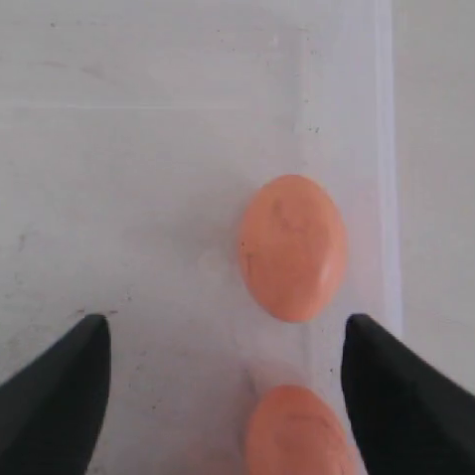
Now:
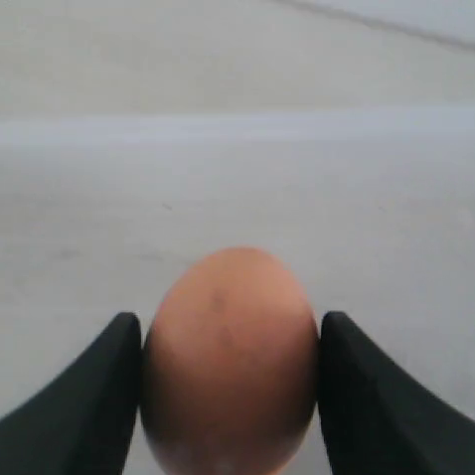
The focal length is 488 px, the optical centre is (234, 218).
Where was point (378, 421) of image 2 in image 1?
on the gripper
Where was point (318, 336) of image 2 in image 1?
on the gripper
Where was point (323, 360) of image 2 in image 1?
on the gripper
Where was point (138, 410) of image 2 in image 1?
on the gripper
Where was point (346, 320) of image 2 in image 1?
on the gripper
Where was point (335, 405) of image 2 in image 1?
on the gripper
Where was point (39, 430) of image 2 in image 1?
on the gripper
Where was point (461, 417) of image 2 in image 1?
on the gripper
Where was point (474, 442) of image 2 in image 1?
on the gripper
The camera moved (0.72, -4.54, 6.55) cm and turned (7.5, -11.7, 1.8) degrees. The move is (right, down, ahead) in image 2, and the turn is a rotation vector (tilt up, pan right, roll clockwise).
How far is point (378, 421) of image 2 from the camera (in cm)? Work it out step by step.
Match in image 1: it moves with the camera, so can't triangulate
Depth ≈ 7.8 cm
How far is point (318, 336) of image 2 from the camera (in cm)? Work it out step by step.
Match in image 1: it moves with the camera, so can't triangulate
Depth ≈ 11.6 cm
